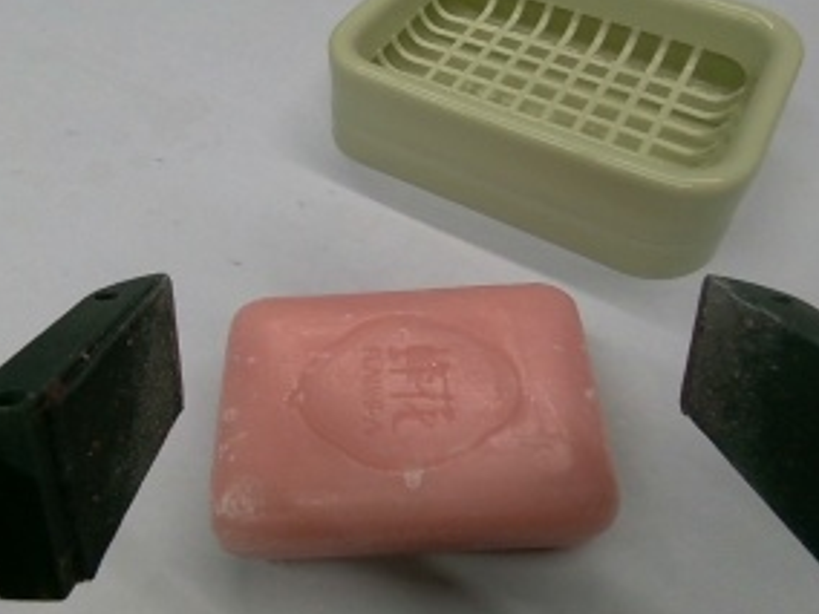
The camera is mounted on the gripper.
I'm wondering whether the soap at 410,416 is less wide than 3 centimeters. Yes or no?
no
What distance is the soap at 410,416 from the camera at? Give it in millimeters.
119 millimeters
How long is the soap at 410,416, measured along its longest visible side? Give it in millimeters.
74 millimeters
